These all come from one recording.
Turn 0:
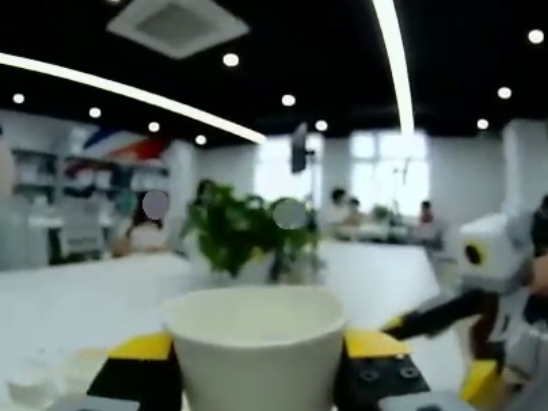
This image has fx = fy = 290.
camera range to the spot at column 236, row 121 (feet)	18
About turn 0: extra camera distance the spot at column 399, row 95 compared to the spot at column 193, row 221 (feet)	9
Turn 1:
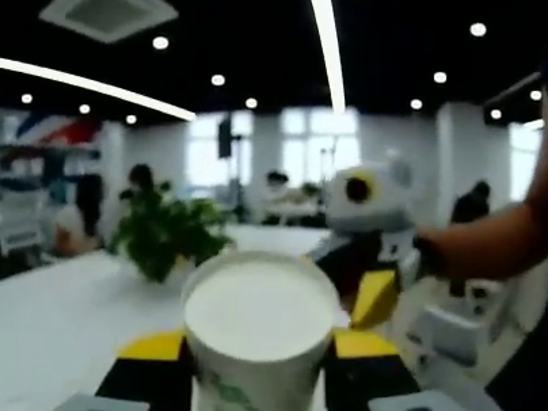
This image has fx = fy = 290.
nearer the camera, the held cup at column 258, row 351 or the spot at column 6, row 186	held cup at column 258, row 351
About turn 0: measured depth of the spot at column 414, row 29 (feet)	8
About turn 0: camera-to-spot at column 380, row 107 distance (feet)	15
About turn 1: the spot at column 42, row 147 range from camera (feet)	13
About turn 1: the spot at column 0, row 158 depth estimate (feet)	10
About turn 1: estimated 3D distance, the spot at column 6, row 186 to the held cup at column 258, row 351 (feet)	18
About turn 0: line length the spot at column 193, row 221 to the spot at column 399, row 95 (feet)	12
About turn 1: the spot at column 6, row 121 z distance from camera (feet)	11
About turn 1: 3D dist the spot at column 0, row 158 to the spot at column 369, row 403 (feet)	18
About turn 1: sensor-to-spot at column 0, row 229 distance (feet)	6
